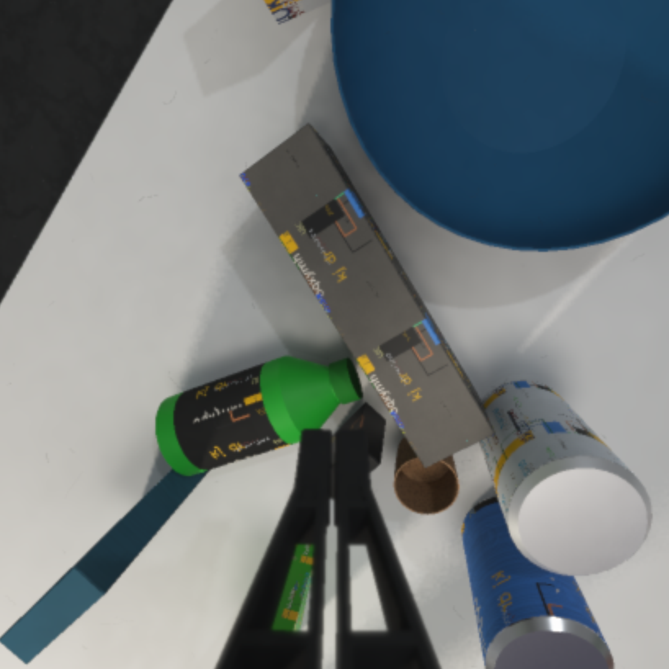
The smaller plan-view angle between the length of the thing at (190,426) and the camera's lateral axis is 22 deg.
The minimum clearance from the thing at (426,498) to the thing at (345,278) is 0.4 centimetres.
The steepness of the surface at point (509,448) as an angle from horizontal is 90 deg.
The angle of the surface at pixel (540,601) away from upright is 0 deg.
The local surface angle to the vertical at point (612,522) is 90 deg.
